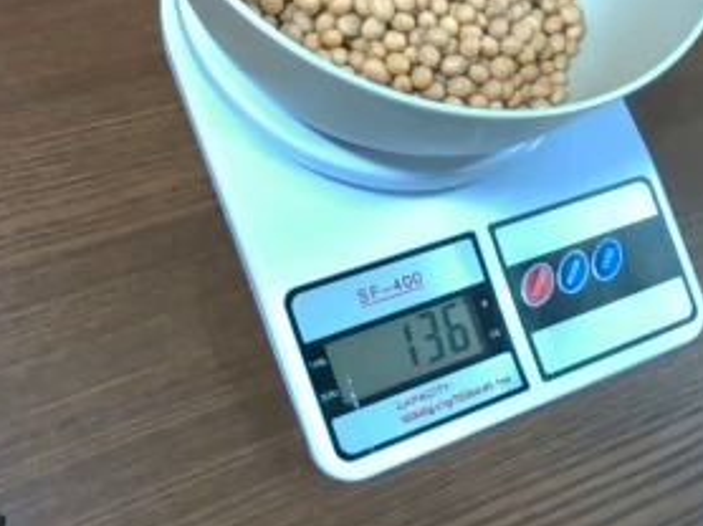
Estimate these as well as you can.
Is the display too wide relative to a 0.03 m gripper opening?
No.
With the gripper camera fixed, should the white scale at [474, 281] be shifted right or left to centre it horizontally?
Left.
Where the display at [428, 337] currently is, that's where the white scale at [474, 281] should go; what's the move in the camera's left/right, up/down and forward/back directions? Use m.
Left: 0.02 m / down: 0.02 m / back: 0.01 m.
